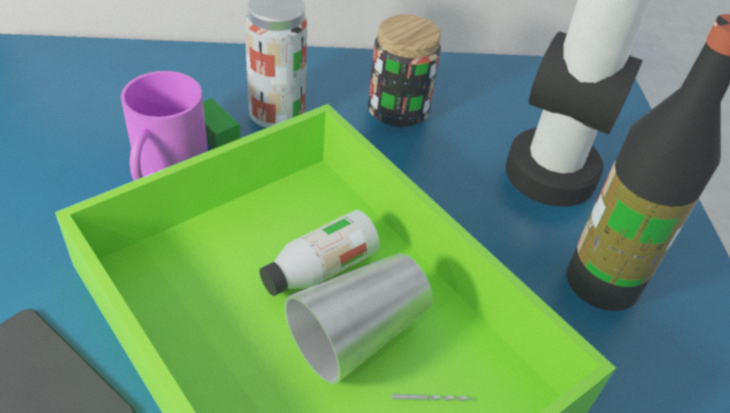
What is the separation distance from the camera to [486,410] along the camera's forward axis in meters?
0.611

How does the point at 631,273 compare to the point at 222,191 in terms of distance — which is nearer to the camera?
the point at 631,273

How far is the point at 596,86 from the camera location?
2.279 feet

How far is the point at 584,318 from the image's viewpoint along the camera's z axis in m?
0.692

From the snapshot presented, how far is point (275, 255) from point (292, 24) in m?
0.247

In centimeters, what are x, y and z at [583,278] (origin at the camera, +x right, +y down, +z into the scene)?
(21.5, 7.1, 69.4)

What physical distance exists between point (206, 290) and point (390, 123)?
12.60 inches

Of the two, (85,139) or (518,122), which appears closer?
(85,139)

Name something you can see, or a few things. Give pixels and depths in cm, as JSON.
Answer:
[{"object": "mug", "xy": [166, 131], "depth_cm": 71.0}, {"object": "bottle", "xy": [657, 179], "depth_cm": 57.9}, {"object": "block", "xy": [219, 125], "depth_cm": 80.3}, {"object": "cup", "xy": [356, 314], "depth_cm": 57.8}]

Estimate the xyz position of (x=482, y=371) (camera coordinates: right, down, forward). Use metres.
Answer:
(0.106, 0.149, 0.638)

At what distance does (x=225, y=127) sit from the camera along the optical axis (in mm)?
801

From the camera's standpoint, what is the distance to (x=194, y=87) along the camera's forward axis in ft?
2.444

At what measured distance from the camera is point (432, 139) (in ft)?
2.828

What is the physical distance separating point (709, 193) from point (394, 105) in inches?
51.10

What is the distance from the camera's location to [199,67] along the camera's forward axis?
3.038ft

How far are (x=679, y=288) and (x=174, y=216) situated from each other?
0.524 meters

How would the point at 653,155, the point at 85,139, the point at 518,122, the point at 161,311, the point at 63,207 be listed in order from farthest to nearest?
the point at 518,122 > the point at 85,139 > the point at 63,207 > the point at 161,311 > the point at 653,155

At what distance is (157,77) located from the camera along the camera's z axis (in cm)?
75.1
